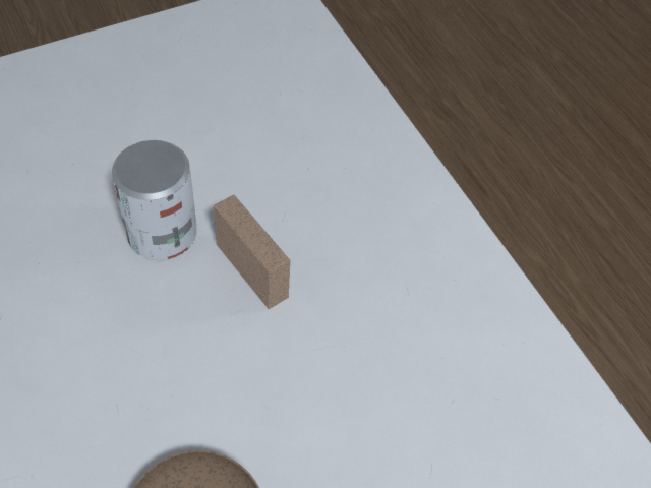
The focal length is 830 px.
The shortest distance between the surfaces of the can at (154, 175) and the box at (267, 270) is 2.3 centimetres.
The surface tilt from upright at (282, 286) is 0 degrees.
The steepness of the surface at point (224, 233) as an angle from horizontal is 90 degrees.
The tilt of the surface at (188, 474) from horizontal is 44 degrees.
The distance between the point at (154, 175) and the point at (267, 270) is 14.0 centimetres.
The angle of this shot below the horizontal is 55 degrees.
